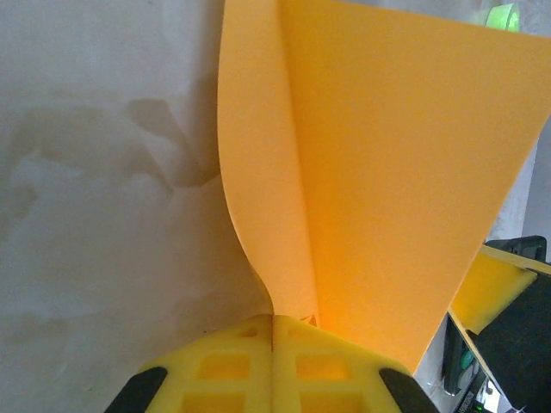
i need the depth for the curled paper seen at (387, 172)
Report lengths in m. Roughly is fine. Answer: 0.10
Point the gripper at the curled paper seen at (387, 172): going by the camera picture, up or down? Answer: up
Lateral shift needed to align the end effector with the curled paper seen at (387, 172) in m? Roughly is fine. Count right as positive. Answer: 0.03
